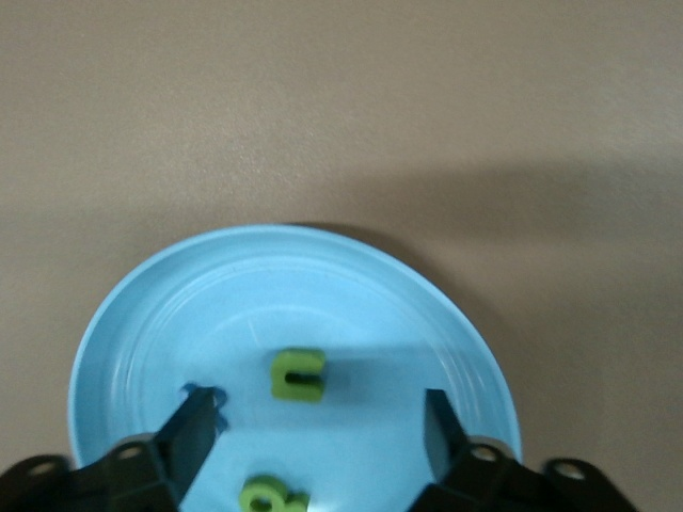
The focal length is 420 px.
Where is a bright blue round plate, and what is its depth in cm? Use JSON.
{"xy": [205, 314], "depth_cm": 19.5}
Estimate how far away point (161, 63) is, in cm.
18.1
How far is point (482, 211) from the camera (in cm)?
17.5
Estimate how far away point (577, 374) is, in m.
0.18
